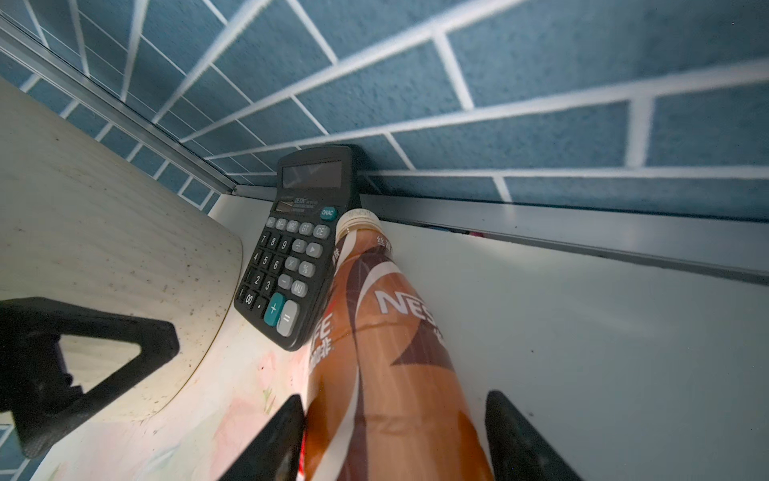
Trimming the image from the top edge downward, which of the calculator or the brown bottle at (391, 428) stays visible longer?
(A) the calculator
(B) the brown bottle
(B) the brown bottle
A robot must reject the incorrect claim about distance to the camera. Which does it reject: the calculator is nearer or the brown bottle at (391, 428) is nearer?
(A) the calculator is nearer
(B) the brown bottle is nearer
(A) the calculator is nearer
